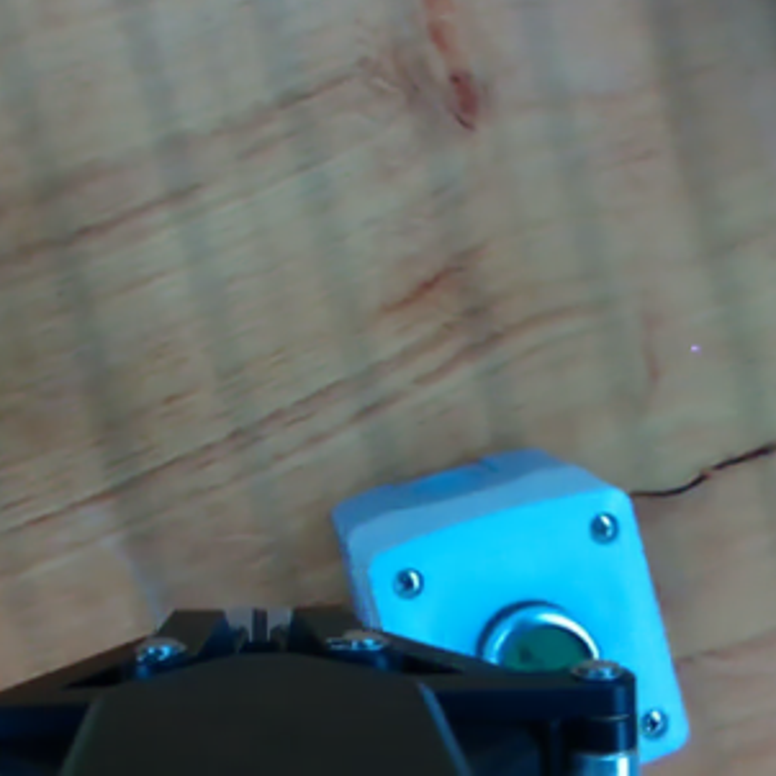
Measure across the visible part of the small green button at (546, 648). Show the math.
True span ≈ 2.0 cm
Edge pixels: (504, 648), (587, 648)
Span in the image = 587 - 504 = 83 px
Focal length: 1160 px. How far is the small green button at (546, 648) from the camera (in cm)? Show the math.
Depth = focal length × true span / span in the image = 1160 × 2.0 / 83 = 28.0 cm
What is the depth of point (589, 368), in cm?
37.2
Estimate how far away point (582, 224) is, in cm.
37.0
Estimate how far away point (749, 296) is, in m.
0.38
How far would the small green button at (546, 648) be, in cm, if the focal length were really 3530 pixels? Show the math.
Depth = focal length × true span / span in the image = 3530 × 2.0 / 83 = 85.1 cm
